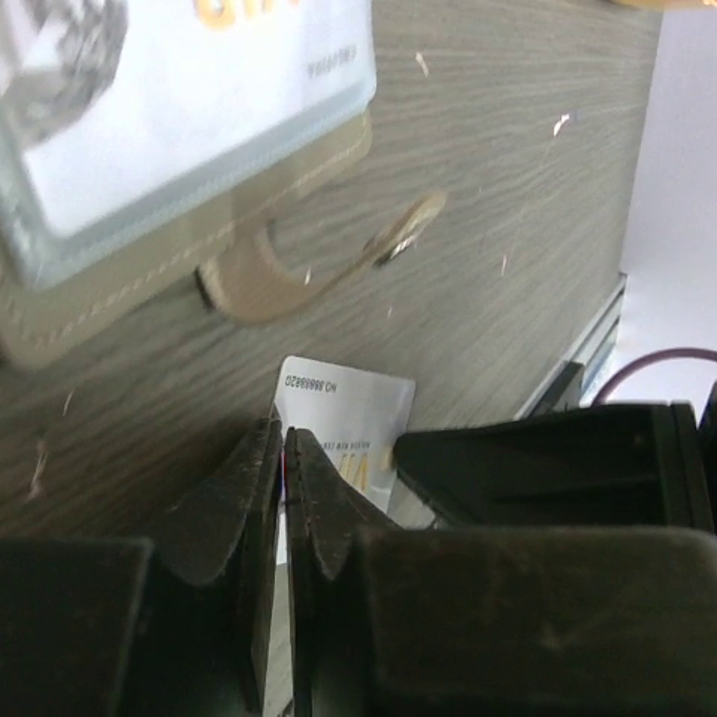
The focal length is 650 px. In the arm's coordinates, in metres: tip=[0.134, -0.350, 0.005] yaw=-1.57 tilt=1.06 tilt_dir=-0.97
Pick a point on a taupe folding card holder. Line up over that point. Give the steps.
Taupe folding card holder: at (121, 127)
Where the gripper would land: (259, 434)
Gap right in the image ≈ -0.044 m
Gap up in the image ≈ 0.069 m
Image right, in the arm's axes = (cos(yaw), sin(yaw)) = (cos(-1.57), sin(-1.57)) = (0.001, -1.000)
Image up, in the arm's axes = (-sin(yaw), cos(yaw)) = (1.000, 0.001)
Move = gap right * image right + gap up * image up = -0.044 * (0.001, -1.000) + 0.069 * (1.000, 0.001) = (0.069, 0.044) m
Target = tip + move = (0.134, -0.350) + (0.069, 0.044) = (0.203, -0.306) m
Distance to move = sqrt(0.069^2 + 0.044^2) = 0.082 m
Lined up before moving (within 0.02 m)? 0.082 >= 0.02, so no
